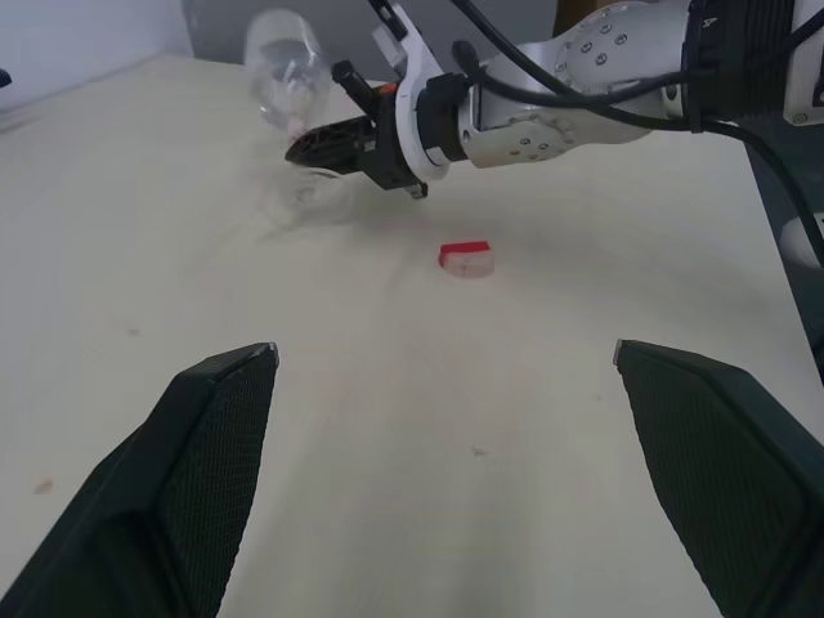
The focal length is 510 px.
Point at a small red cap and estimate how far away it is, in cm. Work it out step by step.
Pixel: (464, 259)
Edge pixels: (438, 259), (493, 259)
Size in the image = 493 − 438 = 55 px
Actual size ≈ 3.9 cm
Distance from the camera = focal length × actual size / size in the image = 510 × 3.9 / 55 = 36.2 cm
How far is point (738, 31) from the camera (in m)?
0.218
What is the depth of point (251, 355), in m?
0.090
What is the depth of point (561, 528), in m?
0.210
